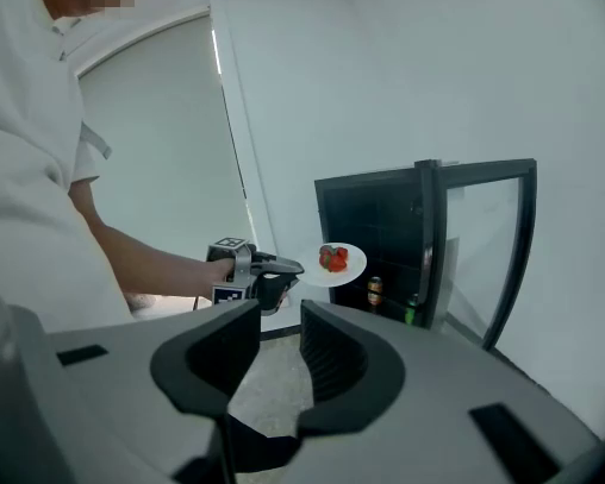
Query: Is the spot at column 305, row 226 nearer than 200 cm to the camera or not?
a. Yes
b. No
Result: a.
Query: Depth ordering question: the spot at column 158, row 234 in front of the spot at column 401, row 80 relative to the camera?
a. No
b. Yes
Result: a.
Query: What depth does the camera see the spot at column 304, row 381 at?
a. 168 cm
b. 94 cm
Result: b.
Query: Between the spot at column 404, row 170 and the spot at column 268, row 238, which is nearer the lens?
a. the spot at column 268, row 238
b. the spot at column 404, row 170
Result: b.
Query: What's the z-distance of the spot at column 395, row 334 from the camera?
a. 7 cm
b. 13 cm
c. 4 cm
Result: a.
